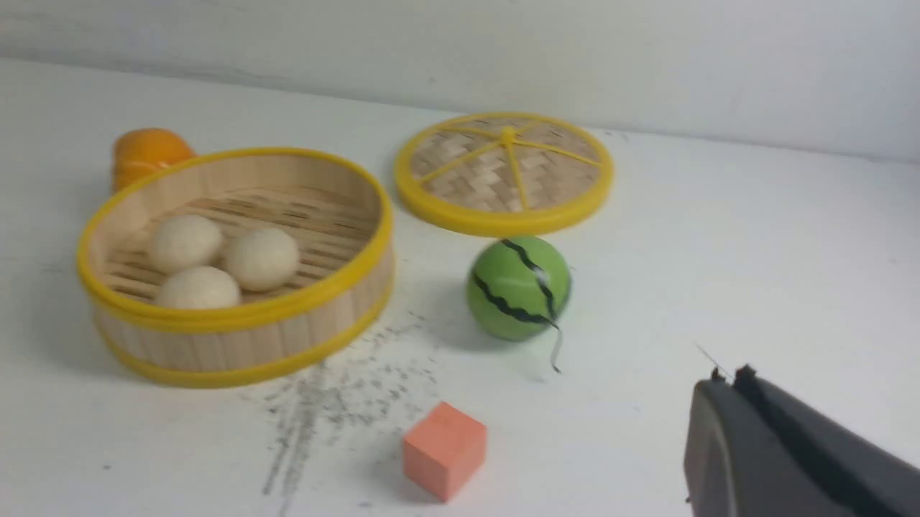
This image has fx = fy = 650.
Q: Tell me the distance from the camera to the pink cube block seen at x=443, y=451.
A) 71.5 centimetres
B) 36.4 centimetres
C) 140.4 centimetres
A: B) 36.4 centimetres
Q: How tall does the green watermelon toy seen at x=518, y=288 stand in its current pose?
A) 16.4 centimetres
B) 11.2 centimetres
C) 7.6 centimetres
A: C) 7.6 centimetres
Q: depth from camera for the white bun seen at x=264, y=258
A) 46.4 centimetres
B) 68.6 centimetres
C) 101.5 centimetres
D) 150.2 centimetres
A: A) 46.4 centimetres
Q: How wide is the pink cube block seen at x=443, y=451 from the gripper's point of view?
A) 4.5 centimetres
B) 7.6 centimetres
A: A) 4.5 centimetres
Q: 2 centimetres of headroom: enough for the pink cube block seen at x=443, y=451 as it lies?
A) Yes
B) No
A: B) No
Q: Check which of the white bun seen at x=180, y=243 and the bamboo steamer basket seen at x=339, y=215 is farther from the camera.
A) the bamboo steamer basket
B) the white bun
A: A) the bamboo steamer basket
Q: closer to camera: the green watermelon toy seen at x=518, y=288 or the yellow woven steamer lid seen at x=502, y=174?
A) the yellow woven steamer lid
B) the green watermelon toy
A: B) the green watermelon toy
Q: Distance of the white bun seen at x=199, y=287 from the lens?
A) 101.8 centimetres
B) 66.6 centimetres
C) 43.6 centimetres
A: C) 43.6 centimetres
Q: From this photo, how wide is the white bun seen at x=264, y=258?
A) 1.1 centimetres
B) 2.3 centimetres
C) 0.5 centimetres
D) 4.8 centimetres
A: D) 4.8 centimetres
